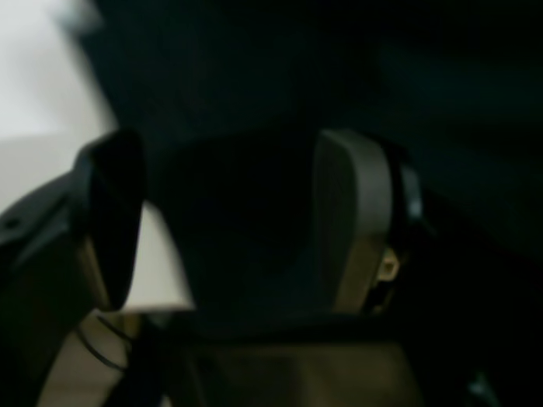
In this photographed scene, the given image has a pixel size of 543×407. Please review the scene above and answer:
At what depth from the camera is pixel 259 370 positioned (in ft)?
1.893

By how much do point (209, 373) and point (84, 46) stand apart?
0.547 m

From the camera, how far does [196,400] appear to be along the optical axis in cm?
62.5

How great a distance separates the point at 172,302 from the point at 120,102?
8.8 centimetres

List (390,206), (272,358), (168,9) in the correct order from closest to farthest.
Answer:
(390,206)
(168,9)
(272,358)

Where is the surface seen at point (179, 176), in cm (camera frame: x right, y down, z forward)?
(-3.4, -1.0, 15.5)

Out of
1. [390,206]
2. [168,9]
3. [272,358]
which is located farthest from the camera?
[272,358]

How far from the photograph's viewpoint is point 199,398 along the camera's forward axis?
0.622m

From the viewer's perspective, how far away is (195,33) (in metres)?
0.132

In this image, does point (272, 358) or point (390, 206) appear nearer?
point (390, 206)

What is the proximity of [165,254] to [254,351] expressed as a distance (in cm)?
43.0

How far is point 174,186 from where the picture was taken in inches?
6.20

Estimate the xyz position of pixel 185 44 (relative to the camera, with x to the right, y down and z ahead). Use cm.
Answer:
(-2.8, -5.2, 13.4)

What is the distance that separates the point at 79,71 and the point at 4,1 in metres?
0.034

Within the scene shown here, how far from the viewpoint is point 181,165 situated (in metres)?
0.153

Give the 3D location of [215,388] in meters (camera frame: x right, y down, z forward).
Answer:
(-0.081, 0.263, 0.608)

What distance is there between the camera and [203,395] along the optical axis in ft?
2.030

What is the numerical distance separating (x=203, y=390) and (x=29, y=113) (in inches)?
21.76

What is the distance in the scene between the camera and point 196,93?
0.140m

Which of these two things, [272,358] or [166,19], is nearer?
[166,19]

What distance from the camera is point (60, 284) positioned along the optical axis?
0.253ft

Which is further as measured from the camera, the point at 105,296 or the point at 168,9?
the point at 168,9
